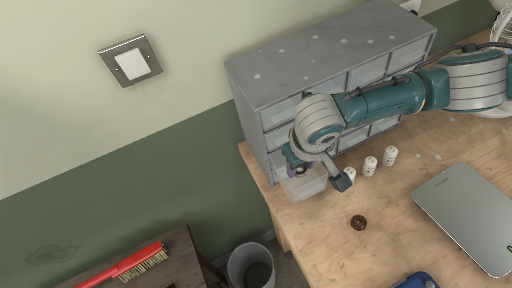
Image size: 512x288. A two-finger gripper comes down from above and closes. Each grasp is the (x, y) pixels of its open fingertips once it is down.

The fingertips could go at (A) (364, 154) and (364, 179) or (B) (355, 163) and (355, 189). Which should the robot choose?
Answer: A

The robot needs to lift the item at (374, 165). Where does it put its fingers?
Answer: [[359, 163], [379, 169]]

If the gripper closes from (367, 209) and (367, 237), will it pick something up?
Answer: No

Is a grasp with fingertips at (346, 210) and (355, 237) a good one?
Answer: No

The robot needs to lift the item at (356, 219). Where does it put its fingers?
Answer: [[346, 217], [371, 228]]

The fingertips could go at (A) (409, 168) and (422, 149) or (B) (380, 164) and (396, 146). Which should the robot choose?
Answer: B

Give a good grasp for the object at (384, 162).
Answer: [[379, 152], [399, 160]]

